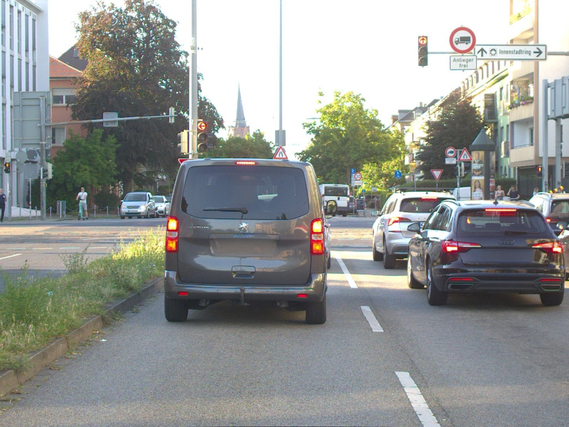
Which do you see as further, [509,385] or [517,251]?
[517,251]

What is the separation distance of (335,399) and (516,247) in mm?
6922

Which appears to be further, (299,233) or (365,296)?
(365,296)

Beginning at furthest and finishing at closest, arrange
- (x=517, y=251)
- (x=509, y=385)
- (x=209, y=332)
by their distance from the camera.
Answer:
1. (x=517, y=251)
2. (x=209, y=332)
3. (x=509, y=385)

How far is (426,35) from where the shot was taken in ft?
107

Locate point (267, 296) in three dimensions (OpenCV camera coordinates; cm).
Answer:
(-18, 90, 1321)

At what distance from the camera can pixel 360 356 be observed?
38.0ft

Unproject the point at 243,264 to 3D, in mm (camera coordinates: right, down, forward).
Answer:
(-444, 552, 13332)

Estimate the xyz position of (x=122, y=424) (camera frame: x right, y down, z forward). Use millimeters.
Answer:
(-1076, 1388, 8073)

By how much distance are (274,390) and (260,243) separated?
3946 mm

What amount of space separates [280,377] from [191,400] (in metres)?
1.39

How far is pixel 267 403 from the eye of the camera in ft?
29.2

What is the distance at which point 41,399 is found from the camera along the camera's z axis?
8955 millimetres

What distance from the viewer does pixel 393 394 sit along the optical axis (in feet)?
30.7

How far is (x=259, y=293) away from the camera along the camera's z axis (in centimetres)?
1320

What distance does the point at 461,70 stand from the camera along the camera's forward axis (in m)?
32.7

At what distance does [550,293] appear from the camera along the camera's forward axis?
15457 mm

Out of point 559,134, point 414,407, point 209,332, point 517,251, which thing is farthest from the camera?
point 559,134

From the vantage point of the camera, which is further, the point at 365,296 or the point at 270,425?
the point at 365,296

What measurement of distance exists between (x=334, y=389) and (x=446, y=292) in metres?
6.66

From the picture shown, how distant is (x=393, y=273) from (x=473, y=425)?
1505cm

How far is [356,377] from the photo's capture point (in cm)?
1025

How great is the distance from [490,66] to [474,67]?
0.43 meters
